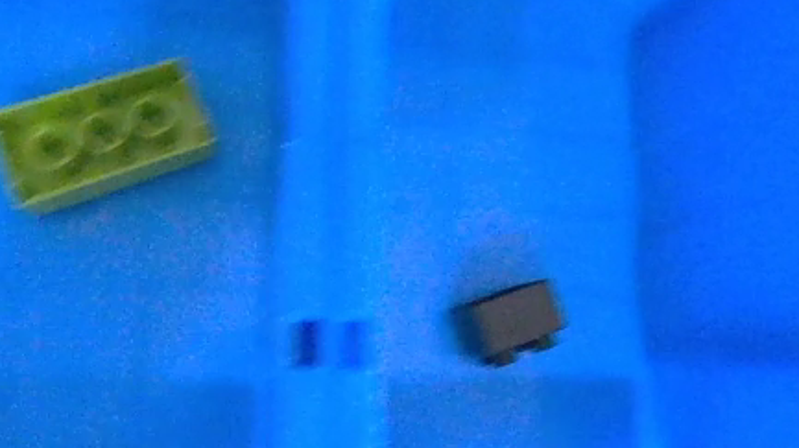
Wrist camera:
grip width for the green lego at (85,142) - 0.03 meters
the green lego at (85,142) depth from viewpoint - 0.24 meters
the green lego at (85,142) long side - 0.06 meters
